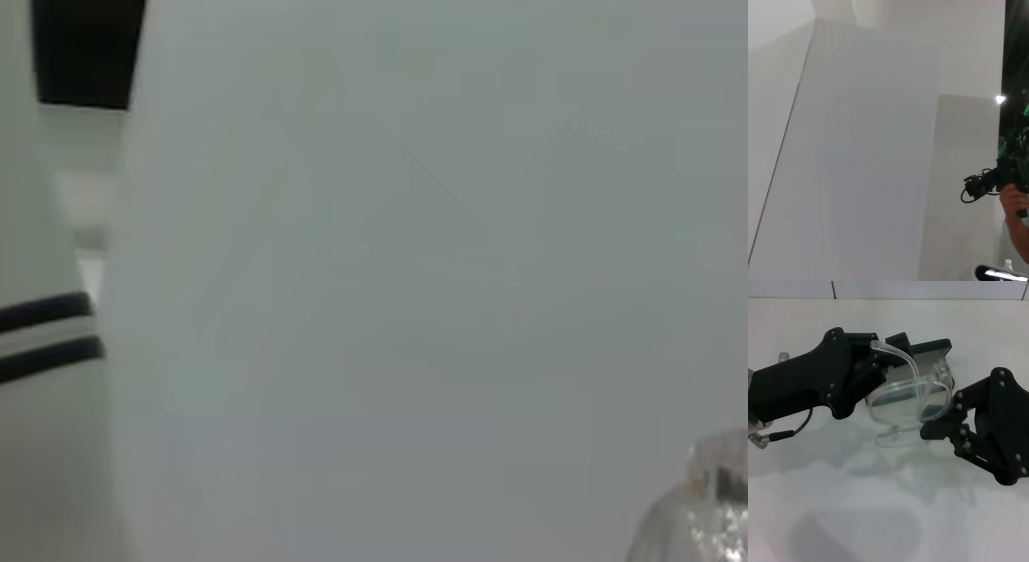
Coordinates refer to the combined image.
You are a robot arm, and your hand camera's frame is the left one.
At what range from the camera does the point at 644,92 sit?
79.0 cm

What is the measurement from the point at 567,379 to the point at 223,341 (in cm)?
16.7

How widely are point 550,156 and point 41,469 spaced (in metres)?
0.415

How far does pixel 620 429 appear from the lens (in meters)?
0.763

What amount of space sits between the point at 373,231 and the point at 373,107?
0.063 m

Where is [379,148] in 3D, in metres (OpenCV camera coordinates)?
(0.003, -0.066, 0.800)

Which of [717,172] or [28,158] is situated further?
[717,172]

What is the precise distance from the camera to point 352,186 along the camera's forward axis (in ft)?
2.618

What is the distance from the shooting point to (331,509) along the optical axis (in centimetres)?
77.2

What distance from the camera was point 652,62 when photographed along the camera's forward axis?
2.600 ft

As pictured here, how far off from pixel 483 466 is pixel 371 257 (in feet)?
0.375

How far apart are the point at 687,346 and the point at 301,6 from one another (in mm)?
256

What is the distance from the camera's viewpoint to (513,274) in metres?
0.781

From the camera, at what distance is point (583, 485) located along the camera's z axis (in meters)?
0.761

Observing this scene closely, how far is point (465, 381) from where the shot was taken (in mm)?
775

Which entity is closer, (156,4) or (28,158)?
(28,158)

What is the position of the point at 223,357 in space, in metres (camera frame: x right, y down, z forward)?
(-0.073, 0.037, 0.791)

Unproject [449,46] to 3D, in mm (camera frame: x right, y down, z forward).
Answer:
(38, -117, 805)

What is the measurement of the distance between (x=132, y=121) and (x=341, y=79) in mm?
108

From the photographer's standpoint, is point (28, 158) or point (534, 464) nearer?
point (28, 158)

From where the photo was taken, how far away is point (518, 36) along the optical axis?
2.632 feet
